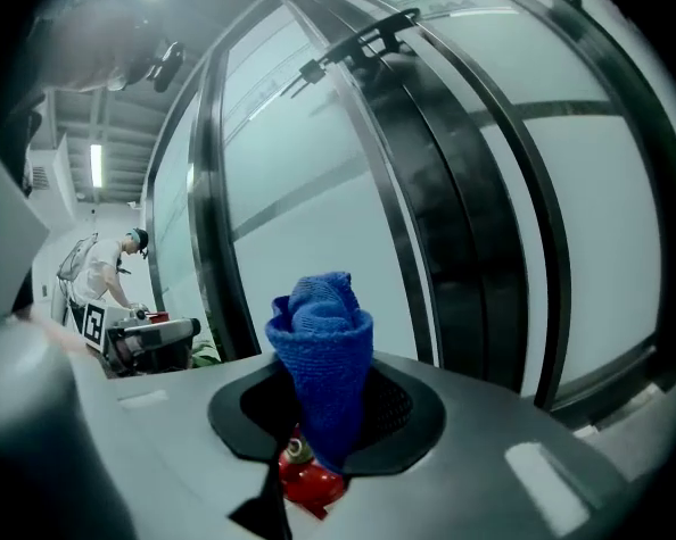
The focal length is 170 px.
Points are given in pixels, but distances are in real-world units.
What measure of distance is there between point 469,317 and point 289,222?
1.432ft

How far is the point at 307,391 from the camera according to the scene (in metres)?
0.07

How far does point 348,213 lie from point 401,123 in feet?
0.65

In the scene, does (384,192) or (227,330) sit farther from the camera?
(227,330)

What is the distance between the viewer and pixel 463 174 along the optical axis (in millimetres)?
215

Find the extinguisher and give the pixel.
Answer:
[304, 476]

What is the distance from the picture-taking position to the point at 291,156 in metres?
0.39

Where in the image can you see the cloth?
[323,346]

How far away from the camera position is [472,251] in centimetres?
22.9

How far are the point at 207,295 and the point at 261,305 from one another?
22.3 cm

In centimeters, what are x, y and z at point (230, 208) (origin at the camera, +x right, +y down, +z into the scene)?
(-38.6, -22.2, 53.9)

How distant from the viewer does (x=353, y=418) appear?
0.07 meters

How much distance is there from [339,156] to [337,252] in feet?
0.70

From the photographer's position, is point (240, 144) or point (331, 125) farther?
point (240, 144)

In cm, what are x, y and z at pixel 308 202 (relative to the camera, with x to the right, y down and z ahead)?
(-6.8, -15.8, 38.5)

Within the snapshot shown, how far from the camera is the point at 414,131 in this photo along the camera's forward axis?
0.767 ft

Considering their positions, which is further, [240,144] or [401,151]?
[240,144]

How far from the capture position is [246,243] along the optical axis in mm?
518

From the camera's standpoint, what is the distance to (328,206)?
1.193 feet
